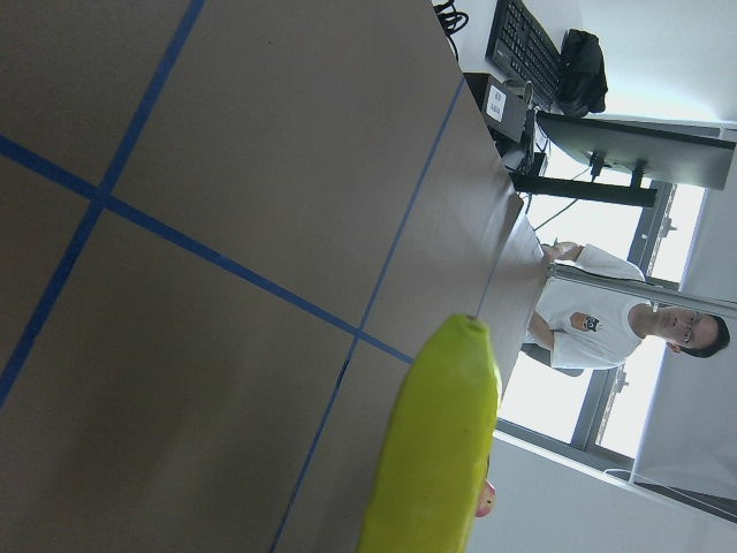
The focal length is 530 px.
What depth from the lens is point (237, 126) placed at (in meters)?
0.45

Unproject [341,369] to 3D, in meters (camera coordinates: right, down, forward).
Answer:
(-0.035, 0.116, 0.683)

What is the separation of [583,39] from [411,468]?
1551mm

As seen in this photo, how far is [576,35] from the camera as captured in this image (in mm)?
1424

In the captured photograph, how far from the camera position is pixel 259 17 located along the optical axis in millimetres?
444

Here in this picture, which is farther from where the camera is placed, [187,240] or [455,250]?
[455,250]

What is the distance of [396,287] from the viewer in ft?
2.47

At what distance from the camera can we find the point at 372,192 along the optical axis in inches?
25.32

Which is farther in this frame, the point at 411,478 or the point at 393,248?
the point at 393,248

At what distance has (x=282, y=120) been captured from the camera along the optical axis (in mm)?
493

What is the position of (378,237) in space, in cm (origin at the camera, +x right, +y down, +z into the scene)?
(1.2, -5.2, 68.1)

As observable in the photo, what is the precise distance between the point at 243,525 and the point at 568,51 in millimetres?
1373

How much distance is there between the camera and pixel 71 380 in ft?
1.26

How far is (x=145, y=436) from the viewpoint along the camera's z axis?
450 millimetres

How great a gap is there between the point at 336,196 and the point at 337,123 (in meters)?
0.08

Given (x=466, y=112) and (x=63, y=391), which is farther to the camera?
(x=466, y=112)

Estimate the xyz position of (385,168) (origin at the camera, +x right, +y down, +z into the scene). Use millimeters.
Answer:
(20, -135, 654)

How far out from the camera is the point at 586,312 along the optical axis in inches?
89.42

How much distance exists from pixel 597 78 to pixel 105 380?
1442mm

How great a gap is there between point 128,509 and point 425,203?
519 millimetres

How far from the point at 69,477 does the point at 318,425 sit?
0.32 metres

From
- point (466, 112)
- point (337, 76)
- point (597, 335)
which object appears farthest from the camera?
point (597, 335)

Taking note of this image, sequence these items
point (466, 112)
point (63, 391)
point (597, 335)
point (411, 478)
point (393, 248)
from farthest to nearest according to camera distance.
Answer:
point (597, 335) → point (466, 112) → point (393, 248) → point (63, 391) → point (411, 478)
